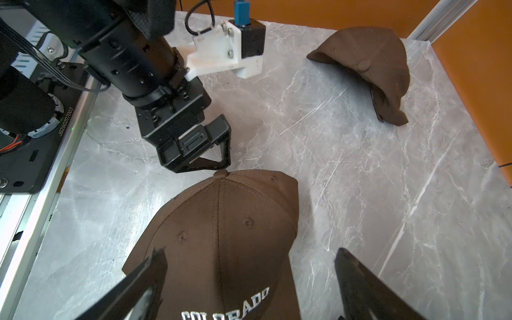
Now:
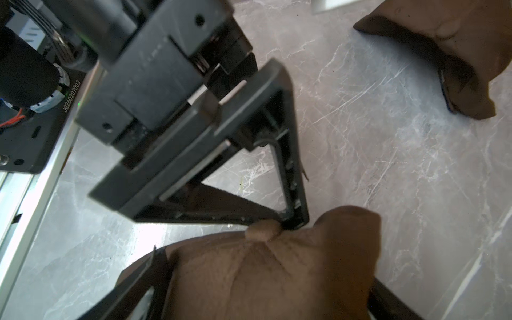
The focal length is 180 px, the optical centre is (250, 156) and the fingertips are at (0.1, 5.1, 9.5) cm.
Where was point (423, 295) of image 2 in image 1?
[365, 258]
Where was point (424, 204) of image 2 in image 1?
[364, 191]
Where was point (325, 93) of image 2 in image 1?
[287, 110]
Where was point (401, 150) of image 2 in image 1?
[346, 152]
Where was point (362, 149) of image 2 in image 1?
[317, 153]
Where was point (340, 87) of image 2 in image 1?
[299, 105]
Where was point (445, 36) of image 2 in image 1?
[363, 70]
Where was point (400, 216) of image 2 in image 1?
[347, 202]
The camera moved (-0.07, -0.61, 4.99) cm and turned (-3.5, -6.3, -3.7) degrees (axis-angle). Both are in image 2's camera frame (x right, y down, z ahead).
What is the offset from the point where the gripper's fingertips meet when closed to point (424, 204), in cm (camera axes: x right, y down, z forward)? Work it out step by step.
In image 1: (364, 191)
Lens distortion: small
Without the rotation = (364, 191) rotated by (3.5, 6.3, 3.7) degrees = (390, 190)
Shift in x = 390 - 424 = -34 px
Pixels from centre = 390 - 250 = 140 px
Depth = (focal length · move right - pixels from centre · move ahead) / shift = (180 · (-0.07) - 140 · 4.99) / (-34) = (-12.6 - 698.6) / (-34) = -711.2 / (-34) = 20.9 cm
Right of the camera ≈ 20.3 cm
Down from the camera ≈ 5.3 cm
From the fingertips = (right, down, depth) - fingertips = (20.3, 5.3, 20.9) - (0.1, 5.1, 9.5) = (20.2, 0.2, 11.4) cm
Is that point where the fingertips would close? no
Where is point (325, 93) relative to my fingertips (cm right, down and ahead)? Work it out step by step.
In image 1: (287, 110)
Lens distortion: small
Without the rotation = (287, 110) rotated by (3.5, 6.3, 3.7) degrees = (312, 100)
Shift in x = 312 - 325 = -13 px
Pixels from centre = 312 - 250 = 62 px
Depth = (focal length · move right - pixels from centre · move ahead) / shift = (180 · (-0.07) - 62 · 4.99) / (-13) = (-12.6 - 309.38) / (-13) = -321.98 / (-13) = 24.8 cm
Right of the camera ≈ 10.4 cm
Down from the camera ≈ -8.1 cm
From the fingertips = (right, down, depth) - fingertips = (10.4, -8.1, 24.8) - (0.1, 5.1, 9.5) = (10.3, -13.2, 15.3) cm
Is that point where the fingertips would close? no
